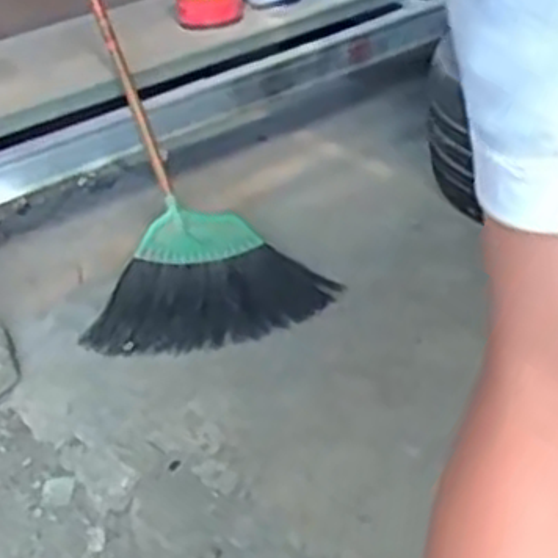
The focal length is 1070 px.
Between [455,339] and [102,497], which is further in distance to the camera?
[455,339]

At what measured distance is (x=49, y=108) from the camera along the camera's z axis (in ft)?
5.554

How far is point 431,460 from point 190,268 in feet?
1.841

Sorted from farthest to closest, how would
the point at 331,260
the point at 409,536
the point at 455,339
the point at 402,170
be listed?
the point at 402,170
the point at 331,260
the point at 455,339
the point at 409,536

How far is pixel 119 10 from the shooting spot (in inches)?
78.70

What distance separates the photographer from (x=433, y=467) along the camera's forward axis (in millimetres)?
1424

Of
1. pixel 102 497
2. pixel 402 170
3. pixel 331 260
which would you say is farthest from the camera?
pixel 402 170

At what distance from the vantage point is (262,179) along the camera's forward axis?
213.4cm

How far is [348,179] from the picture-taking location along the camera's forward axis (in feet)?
7.097

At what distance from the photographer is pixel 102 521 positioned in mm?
1461

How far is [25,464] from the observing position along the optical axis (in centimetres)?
156.6

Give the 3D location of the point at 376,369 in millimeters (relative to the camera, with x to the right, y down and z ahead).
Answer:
(150, 138, 1656)

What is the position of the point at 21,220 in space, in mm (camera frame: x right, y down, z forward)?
(-491, -112, 2017)

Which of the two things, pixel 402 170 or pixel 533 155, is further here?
pixel 402 170

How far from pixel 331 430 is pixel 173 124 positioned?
0.586 metres

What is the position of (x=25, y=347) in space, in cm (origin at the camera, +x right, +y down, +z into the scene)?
(-40.8, 11.0, 171.3)

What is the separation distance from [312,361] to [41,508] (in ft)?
1.516

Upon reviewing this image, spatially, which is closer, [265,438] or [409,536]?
[409,536]

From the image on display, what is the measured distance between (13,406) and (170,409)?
0.837 ft

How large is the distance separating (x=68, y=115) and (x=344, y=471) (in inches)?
28.22

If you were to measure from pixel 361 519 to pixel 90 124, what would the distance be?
0.772 m

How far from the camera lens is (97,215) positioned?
205.2 centimetres

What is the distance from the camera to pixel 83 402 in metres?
1.620
